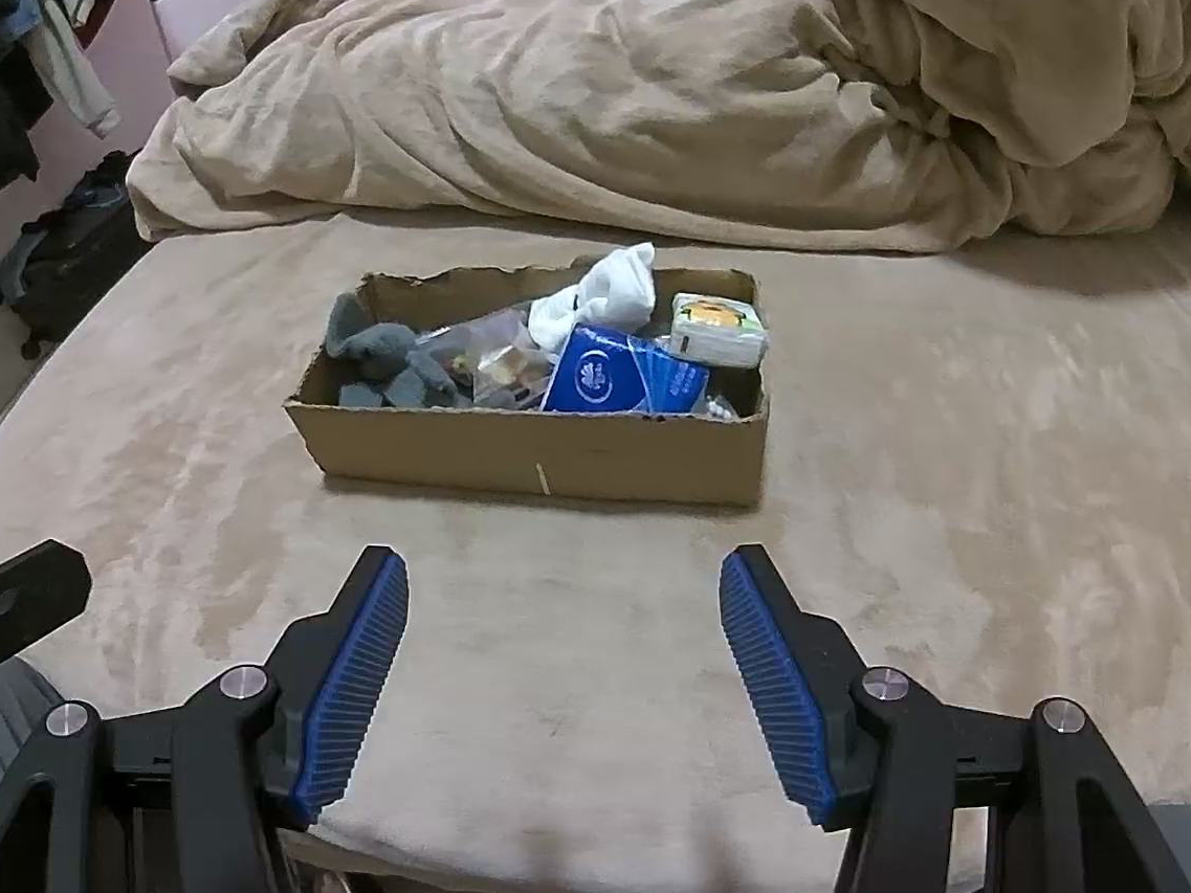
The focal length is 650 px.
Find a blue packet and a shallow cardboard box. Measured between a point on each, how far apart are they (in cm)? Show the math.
Blue packet: pixel (604, 370), depth ≈ 31.8 cm
Shallow cardboard box: pixel (686, 460), depth ≈ 29.8 cm
Gap in the image plane ≈ 5.7 cm
Depth gap = 31.8 − 29.8 = 2.0 cm
Distance = √(gap in the image plane² + depth gap²) = √(5.7² + 2.0²) = 6.0 cm
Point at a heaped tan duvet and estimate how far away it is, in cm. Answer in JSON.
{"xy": [983, 35], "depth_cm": 33.8}
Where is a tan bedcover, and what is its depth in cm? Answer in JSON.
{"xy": [1035, 488], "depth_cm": 29.5}
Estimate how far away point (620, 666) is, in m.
0.28
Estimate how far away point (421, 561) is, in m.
0.33
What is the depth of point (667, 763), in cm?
24.3
